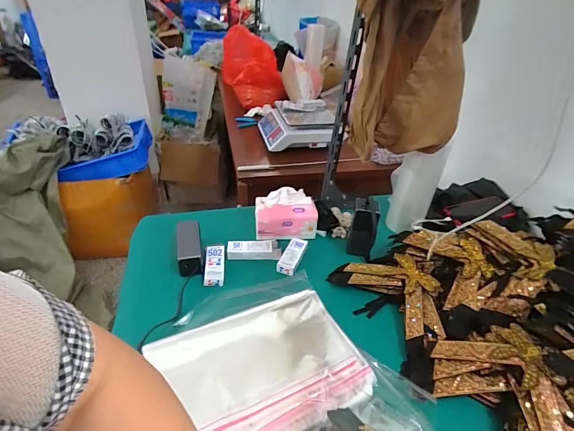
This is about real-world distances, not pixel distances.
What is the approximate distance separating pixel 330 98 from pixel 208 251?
119.5 centimetres

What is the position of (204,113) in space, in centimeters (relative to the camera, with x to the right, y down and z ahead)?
(-53.0, -65.0, 210.5)

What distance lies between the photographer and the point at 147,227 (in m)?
0.770

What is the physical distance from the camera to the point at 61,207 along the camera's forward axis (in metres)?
1.468

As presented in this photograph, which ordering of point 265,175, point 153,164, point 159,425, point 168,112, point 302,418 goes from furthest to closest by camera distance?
point 168,112 > point 153,164 > point 265,175 > point 302,418 > point 159,425

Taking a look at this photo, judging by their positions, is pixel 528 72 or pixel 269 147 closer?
pixel 528 72

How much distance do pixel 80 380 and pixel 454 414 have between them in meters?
0.502

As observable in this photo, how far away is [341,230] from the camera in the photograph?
81.6cm

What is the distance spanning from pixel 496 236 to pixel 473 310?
6.49 inches

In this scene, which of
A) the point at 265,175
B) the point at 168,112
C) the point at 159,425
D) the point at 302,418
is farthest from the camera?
the point at 168,112

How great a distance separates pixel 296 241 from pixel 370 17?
18.21 inches

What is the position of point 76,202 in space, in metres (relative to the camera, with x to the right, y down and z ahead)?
(-0.947, -0.057, 1.481)

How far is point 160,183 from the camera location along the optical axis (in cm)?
201.5

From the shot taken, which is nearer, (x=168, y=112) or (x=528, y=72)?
(x=528, y=72)

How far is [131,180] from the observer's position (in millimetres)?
1539

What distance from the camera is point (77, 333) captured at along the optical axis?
225mm

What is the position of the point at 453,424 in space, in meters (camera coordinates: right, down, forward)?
(0.240, 0.301, 0.474)

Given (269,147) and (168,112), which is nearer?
(269,147)

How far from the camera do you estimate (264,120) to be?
53.65 inches

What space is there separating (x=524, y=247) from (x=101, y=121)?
1.723 m

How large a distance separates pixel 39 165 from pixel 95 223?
32.6cm

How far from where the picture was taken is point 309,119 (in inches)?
52.09

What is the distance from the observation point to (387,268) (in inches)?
26.36
